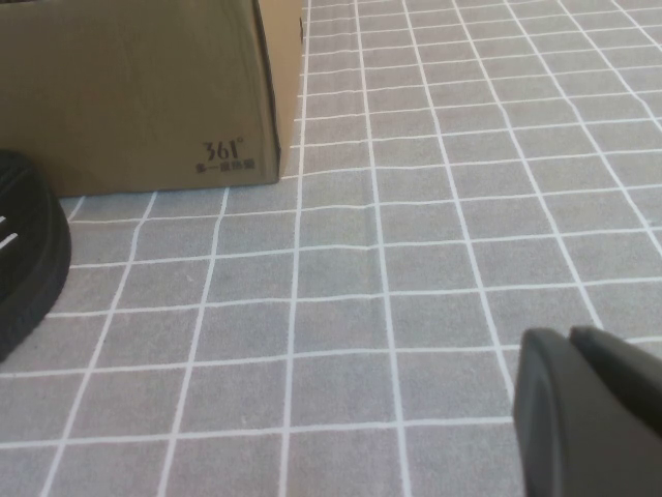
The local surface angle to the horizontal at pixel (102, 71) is 86 degrees.
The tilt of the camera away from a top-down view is 50 degrees.
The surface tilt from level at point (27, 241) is 9 degrees.
